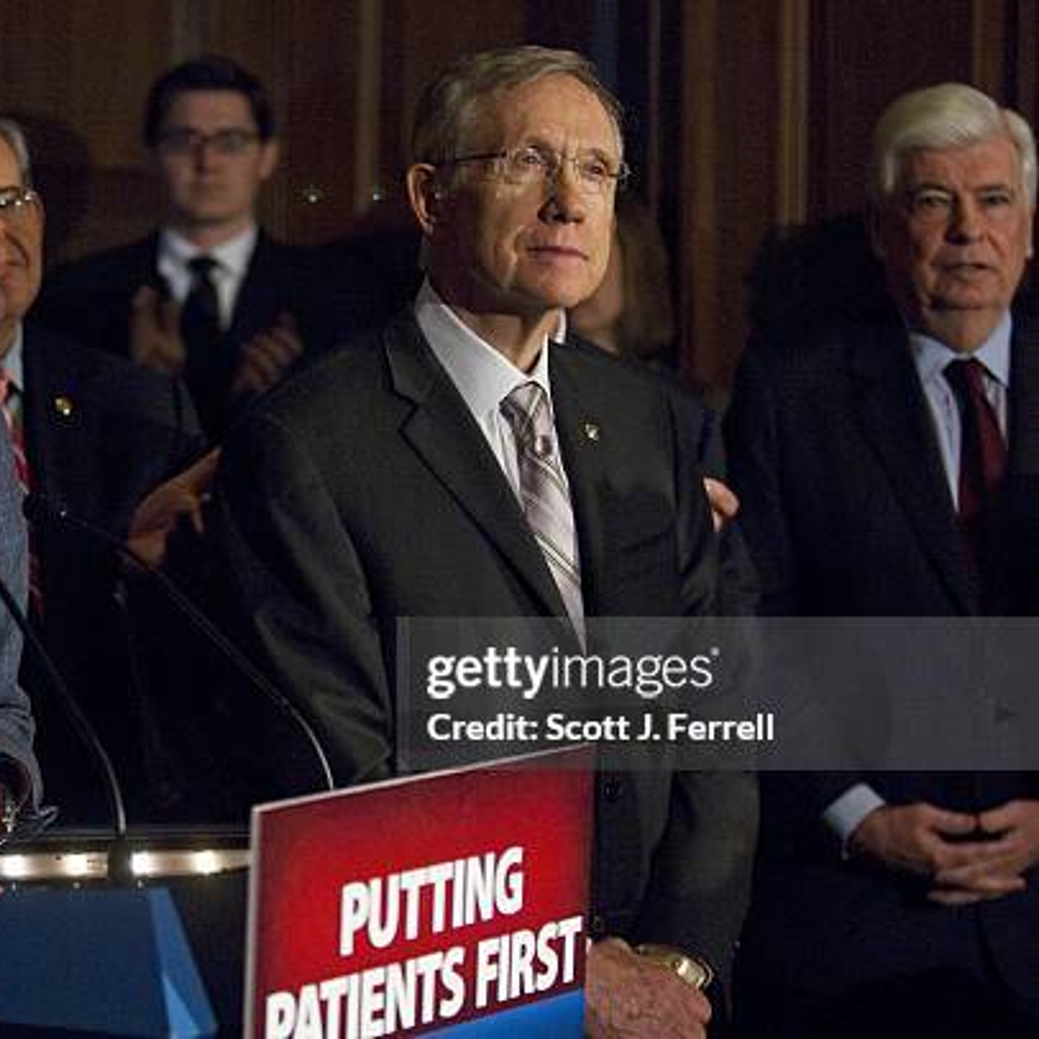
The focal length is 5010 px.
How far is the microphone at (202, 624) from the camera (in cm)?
450.8
